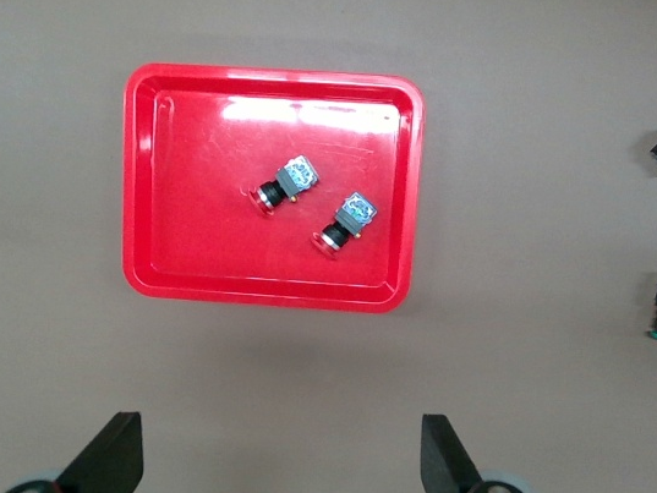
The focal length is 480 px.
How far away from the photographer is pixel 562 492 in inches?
23.87

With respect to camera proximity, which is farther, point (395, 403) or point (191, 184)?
point (395, 403)

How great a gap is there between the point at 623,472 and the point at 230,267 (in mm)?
553

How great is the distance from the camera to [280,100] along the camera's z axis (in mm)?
539

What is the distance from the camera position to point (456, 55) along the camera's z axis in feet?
1.746

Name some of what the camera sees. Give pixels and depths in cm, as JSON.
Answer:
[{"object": "red tray", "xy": [164, 191], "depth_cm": 55.5}]

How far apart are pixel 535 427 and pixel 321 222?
0.369 m

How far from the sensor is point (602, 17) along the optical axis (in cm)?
52.5

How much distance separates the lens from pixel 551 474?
1.978ft

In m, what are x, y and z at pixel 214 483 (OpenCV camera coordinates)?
(-0.148, 0.309, 0.610)

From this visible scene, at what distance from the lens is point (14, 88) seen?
1.772ft

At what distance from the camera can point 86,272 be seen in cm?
57.2

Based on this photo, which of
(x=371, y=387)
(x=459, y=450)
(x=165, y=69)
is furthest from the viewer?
(x=371, y=387)

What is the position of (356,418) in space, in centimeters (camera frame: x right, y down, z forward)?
(3.5, 21.6, 59.6)

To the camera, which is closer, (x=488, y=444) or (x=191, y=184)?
(x=191, y=184)

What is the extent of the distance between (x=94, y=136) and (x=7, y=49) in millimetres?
139

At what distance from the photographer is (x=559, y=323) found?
57.6 cm

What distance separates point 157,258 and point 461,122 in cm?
39.2
